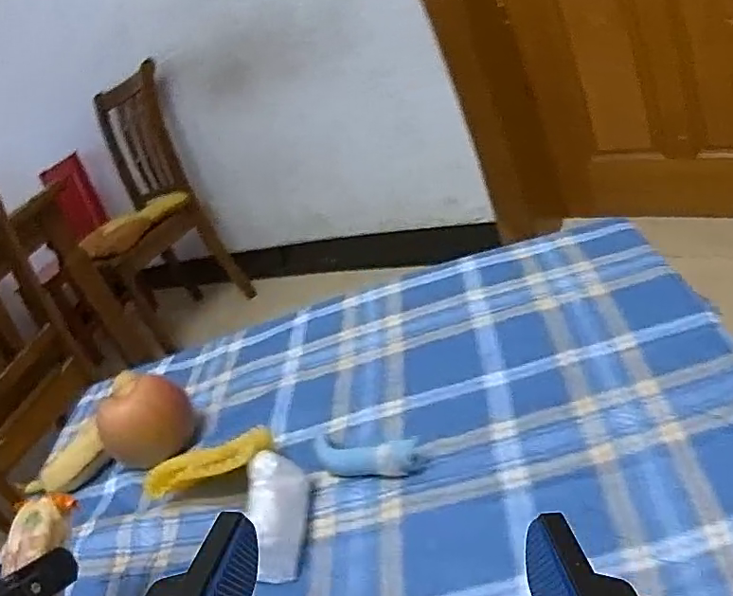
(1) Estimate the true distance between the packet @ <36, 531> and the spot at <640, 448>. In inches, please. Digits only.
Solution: 11.9
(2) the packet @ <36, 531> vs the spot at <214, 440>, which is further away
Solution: spot at <214, 440>
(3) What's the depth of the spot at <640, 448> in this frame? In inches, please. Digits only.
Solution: 10.2
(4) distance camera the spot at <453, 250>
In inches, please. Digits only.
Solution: 65.9
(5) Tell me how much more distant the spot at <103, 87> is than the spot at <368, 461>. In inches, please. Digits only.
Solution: 64.3
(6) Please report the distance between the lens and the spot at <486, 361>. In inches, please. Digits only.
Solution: 14.5
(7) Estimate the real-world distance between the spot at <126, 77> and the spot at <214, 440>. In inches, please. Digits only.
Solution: 73.5
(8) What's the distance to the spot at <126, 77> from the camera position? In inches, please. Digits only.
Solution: 73.3
